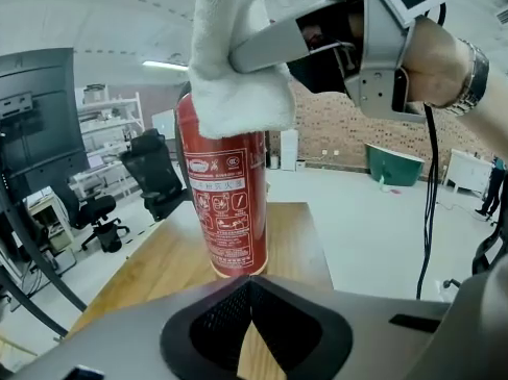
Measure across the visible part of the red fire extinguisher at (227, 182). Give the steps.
Physical size ~ 10.9 cm
Edge pixels: (191, 188), (264, 177)
Size in pixels = sqrt((264 - 191)**2 + (188 - 177)**2) = 74 px
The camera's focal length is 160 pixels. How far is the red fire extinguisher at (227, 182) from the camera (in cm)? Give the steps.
Depth = focal length * physical size / size in pixels = 160 * 10.9 / 74 = 23.6 cm
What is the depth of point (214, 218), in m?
0.229
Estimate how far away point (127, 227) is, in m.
1.678
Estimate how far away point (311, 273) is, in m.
0.352
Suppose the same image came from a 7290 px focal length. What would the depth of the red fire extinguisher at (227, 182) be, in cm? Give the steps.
Depth = focal length * physical size / size in pixels = 7290 * 10.9 / 74 = 1073.8 cm
